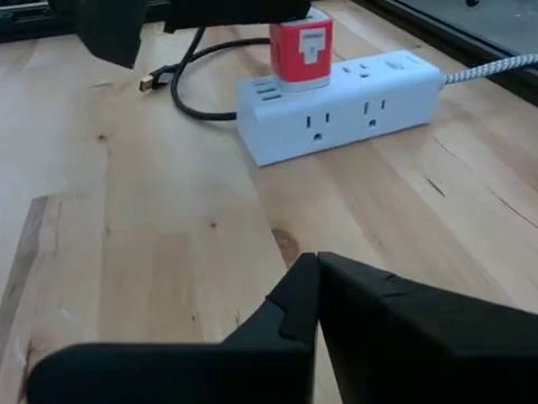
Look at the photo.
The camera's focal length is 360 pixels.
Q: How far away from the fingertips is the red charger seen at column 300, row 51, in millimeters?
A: 140
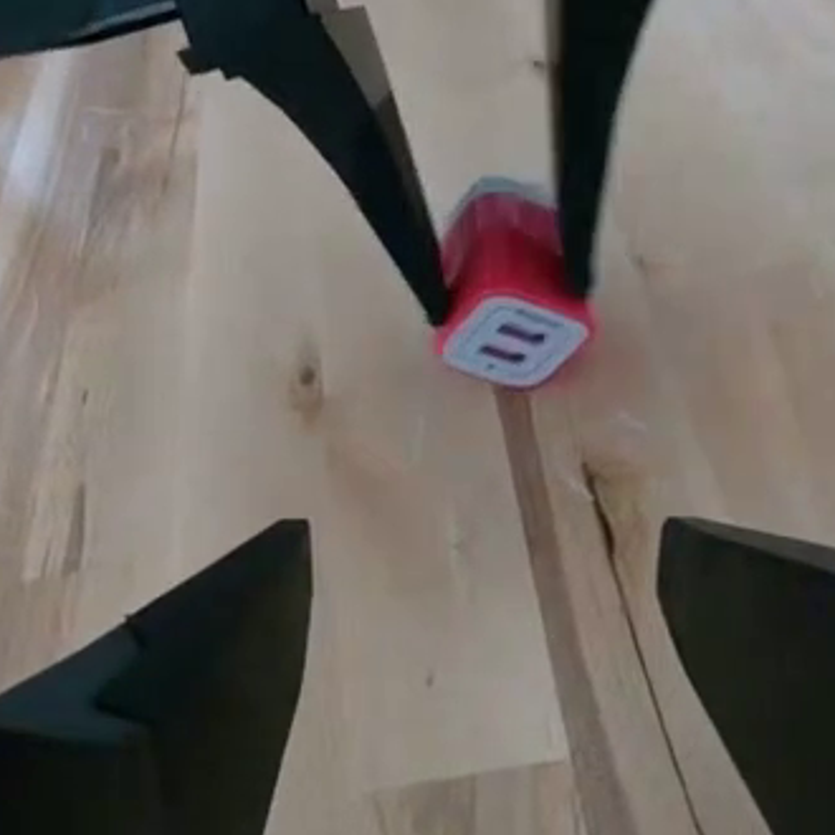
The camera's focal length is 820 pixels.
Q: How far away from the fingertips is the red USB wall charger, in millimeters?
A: 91
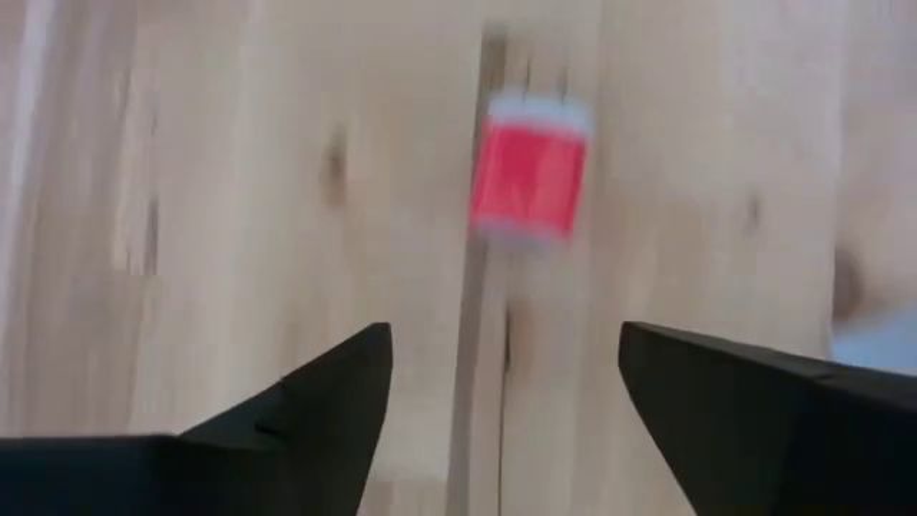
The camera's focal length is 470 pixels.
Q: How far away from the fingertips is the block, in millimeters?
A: 51
